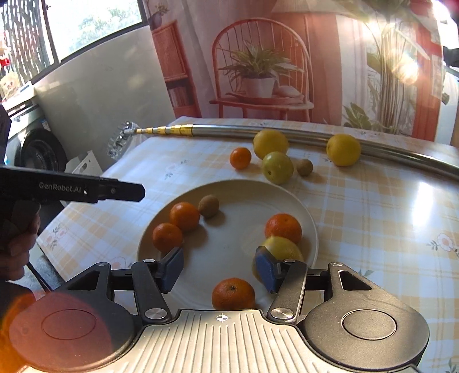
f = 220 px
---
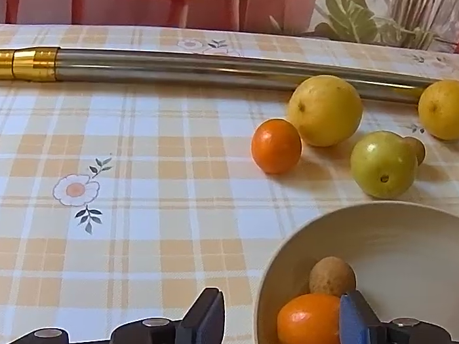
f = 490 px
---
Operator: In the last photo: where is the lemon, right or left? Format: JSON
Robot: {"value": "right"}
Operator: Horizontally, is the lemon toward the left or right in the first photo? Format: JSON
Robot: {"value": "right"}
